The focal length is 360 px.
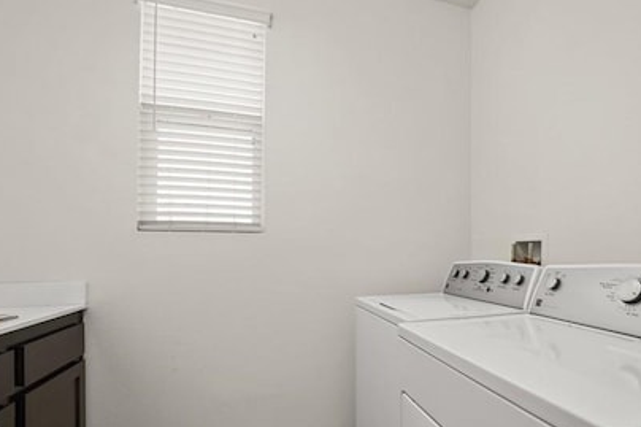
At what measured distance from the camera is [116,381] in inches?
66.6

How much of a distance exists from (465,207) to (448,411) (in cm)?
156

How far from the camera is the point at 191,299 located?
1.78 meters

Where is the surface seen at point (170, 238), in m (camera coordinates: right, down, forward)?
(-0.65, 0.14, 1.80)

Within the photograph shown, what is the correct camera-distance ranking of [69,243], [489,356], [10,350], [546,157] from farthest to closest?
[69,243], [546,157], [10,350], [489,356]

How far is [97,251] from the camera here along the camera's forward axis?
174 cm

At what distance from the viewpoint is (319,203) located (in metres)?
1.91

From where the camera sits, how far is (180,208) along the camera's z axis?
71.6 inches

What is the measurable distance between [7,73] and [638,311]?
2.39m

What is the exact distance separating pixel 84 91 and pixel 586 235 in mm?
2152

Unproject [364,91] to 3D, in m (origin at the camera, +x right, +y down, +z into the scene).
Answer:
(0.27, -0.64, 2.03)

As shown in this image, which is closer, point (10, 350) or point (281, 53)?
point (10, 350)

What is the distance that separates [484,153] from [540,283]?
3.36ft

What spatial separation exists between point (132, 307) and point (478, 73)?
215cm

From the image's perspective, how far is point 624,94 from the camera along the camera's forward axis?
3.71 feet

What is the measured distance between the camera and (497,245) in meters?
1.75

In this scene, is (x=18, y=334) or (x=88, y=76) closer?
(x=18, y=334)

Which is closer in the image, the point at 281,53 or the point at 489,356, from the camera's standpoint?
the point at 489,356

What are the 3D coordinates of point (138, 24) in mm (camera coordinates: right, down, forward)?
(-756, -802, 1896)

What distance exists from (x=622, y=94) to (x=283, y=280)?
1598 mm

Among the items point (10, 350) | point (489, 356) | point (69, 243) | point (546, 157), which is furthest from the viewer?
point (69, 243)

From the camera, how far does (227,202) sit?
73.1 inches

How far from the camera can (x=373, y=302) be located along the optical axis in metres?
1.51
